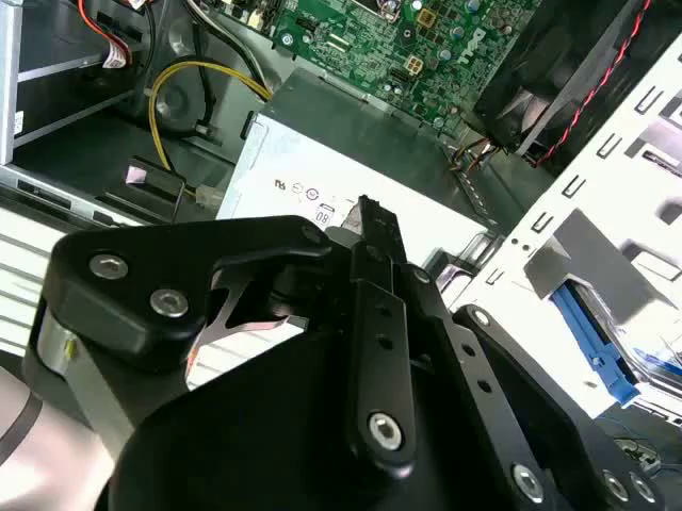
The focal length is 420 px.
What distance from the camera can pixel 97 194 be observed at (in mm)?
224

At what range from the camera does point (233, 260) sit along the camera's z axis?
9.2 centimetres

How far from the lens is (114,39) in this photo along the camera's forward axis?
0.260 meters

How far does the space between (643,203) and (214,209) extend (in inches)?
14.47

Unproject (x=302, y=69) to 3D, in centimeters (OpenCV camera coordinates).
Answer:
(-2.9, -14.2, 32.4)

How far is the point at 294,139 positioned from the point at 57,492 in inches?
15.80

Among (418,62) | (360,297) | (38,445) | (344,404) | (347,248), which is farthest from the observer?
(38,445)

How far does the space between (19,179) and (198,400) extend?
0.693 ft

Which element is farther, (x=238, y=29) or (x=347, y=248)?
(x=238, y=29)

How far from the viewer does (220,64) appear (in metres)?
0.296

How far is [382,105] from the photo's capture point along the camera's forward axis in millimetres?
337

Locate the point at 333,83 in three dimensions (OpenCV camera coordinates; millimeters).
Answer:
(-5, -132, 327)

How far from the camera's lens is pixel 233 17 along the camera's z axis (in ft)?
0.967

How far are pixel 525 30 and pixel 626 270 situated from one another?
0.582 feet

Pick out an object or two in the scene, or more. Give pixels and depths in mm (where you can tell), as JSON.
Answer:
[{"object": "green motherboard", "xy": [425, 42], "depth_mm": 302}, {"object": "looped yellow cable", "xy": [203, 64]}]

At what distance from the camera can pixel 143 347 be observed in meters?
0.068

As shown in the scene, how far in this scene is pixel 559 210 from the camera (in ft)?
0.663

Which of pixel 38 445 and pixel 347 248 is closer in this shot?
pixel 347 248
